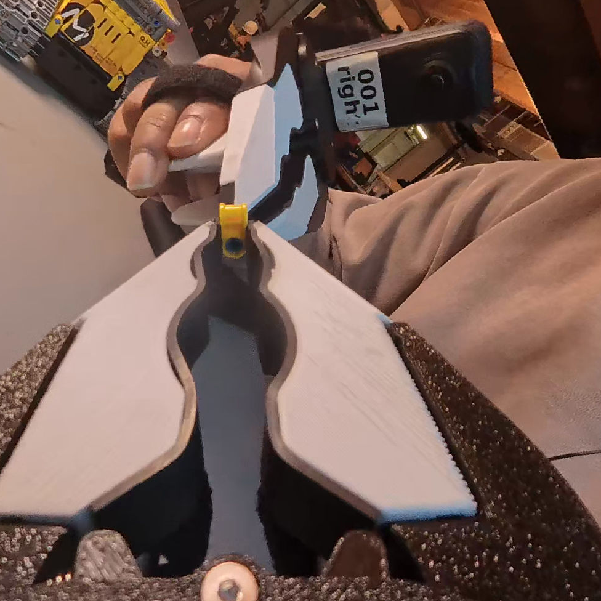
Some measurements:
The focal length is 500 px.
Between the spot at pixel 592,353 and the spot at pixel 422,445, the more distant from the lens is the spot at pixel 592,353.
From the camera's viewpoint, the farther of the spot at pixel 41,147 and the spot at pixel 281,446 is the spot at pixel 41,147.
Between the spot at pixel 25,518 and the spot at pixel 563,417, the lens is nearest to the spot at pixel 25,518.
Seen from the camera, the spot at pixel 301,473 lies at a depth of seven centimetres.
Measured point to point, the spot at pixel 301,473 and the spot at pixel 563,417 are twenty-five centimetres apart.
